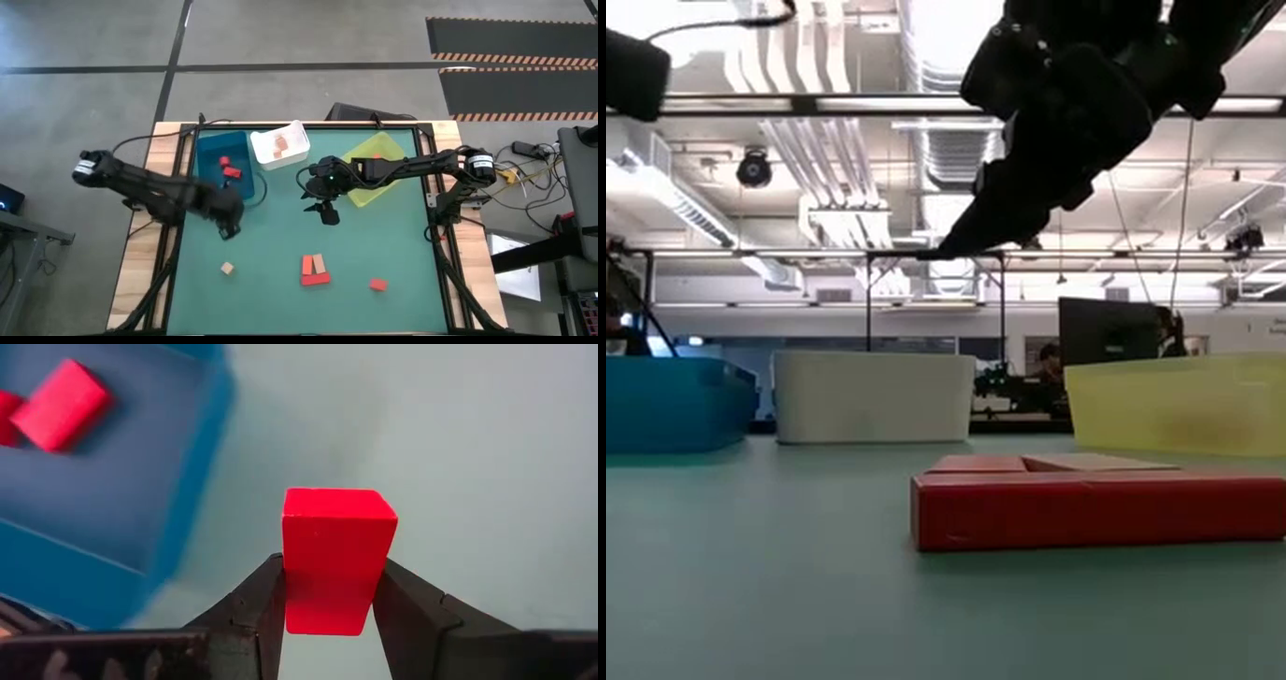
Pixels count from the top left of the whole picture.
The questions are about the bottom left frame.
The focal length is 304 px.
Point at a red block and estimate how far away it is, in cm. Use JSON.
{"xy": [337, 534], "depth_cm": 8.2}
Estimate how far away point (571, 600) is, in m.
0.227
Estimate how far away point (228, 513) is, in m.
0.227
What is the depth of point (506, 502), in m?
0.220
